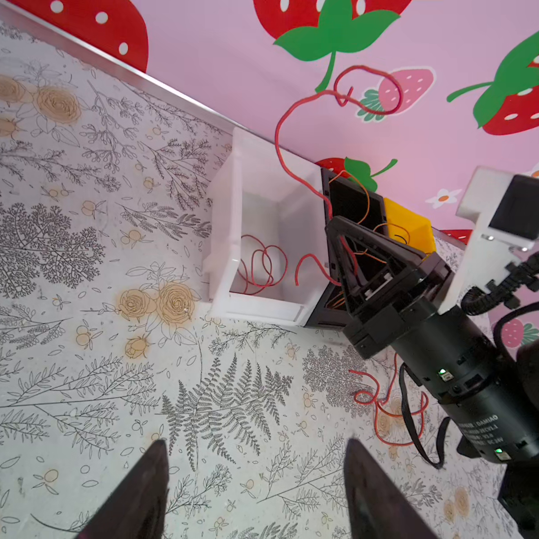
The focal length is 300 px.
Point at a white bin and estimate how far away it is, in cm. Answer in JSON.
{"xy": [266, 206], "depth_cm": 41.7}
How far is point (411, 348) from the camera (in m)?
0.22
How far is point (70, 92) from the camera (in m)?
0.31
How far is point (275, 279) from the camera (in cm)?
39.1
